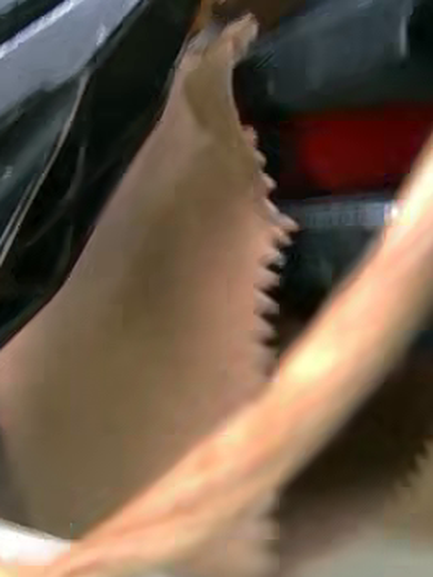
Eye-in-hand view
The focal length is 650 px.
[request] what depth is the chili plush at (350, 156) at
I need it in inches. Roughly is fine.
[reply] 3 inches
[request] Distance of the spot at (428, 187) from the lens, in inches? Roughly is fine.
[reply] 2 inches
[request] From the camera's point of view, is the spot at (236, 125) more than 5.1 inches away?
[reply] no
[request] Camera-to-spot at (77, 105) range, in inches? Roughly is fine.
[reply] 3 inches
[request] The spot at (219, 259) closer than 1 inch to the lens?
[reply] no
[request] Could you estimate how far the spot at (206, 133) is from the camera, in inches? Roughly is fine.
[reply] 3 inches
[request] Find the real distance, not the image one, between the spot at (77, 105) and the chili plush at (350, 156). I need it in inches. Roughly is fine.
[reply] 1 inch
